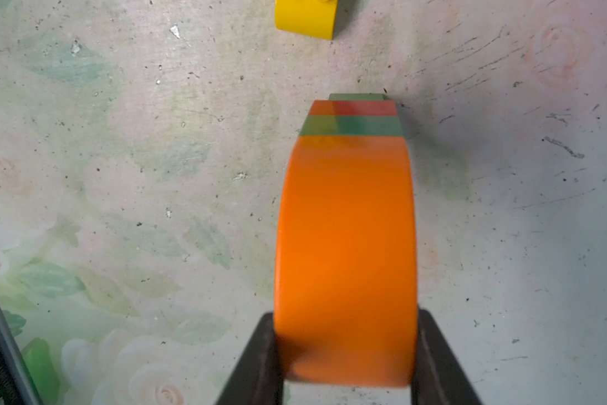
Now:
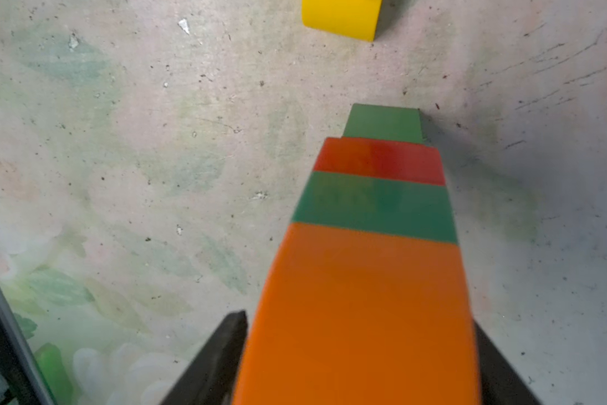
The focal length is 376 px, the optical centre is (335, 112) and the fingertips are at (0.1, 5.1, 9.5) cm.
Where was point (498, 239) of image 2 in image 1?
[440, 199]
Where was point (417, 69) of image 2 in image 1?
[367, 61]
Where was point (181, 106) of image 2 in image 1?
[171, 100]
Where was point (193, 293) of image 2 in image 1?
[181, 272]
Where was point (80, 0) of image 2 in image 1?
[83, 12]
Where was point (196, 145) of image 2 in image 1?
[184, 133]
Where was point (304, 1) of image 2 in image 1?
[275, 9]
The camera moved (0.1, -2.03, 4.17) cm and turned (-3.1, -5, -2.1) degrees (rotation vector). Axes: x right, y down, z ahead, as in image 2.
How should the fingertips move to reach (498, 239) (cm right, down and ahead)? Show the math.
In image 1: (440, 199)
Lens distortion: small
Without the rotation = (440, 199) rotated by (3.1, 5, 2.1) degrees = (472, 184)
Shift in y = 184 − 239 = -55 px
Pixels from centre = 184 − 112 = 72 px
Depth = (focal length × move down − pixels from centre × move ahead) ÷ shift = (376 × (-2.03) − 72 × 4.17) ÷ (-55) = (-763.28 − 300.24) ÷ (-55) = -1063.52 ÷ (-55) = 19.3 cm
Right of the camera ≈ 8.3 cm
Down from the camera ≈ 6.1 cm
Offset = (right, down, depth) − fingertips = (8.3, 6.1, 19.3) − (0.1, 5.1, 9.5) = (8.2, 1.0, 9.8) cm
Between the fingers? no
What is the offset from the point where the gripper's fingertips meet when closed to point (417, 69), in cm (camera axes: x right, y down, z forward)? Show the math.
In image 1: (367, 61)
Lens distortion: small
Without the rotation = (367, 61) rotated by (3.1, 5, 2.1) degrees = (403, 41)
Shift in y = 41 − 69 = -28 px
Pixels from centre = 41 − 112 = -71 px
Depth = (focal length × move down − pixels from centre × move ahead) ÷ shift = (376 × (-2.03) − (-71) × 4.17) ÷ (-28) = (-763.28 − (-296.07)) ÷ (-28) = -467.21 ÷ (-28) = 16.7 cm
Right of the camera = (x − centre x) × depth ÷ focal length = (417 − 335) × 16.7 ÷ 376 = 3.6 cm
Down from the camera = (y − centre y) × depth ÷ focal length = (69 − 112) × 16.7 ÷ 376 = -1.9 cm
Offset = (right, down, depth) − fingertips = (3.6, -1.9, 16.7) − (0.1, 5.1, 9.5) = (3.5, -7.0, 7.2) cm
Between the fingers? no
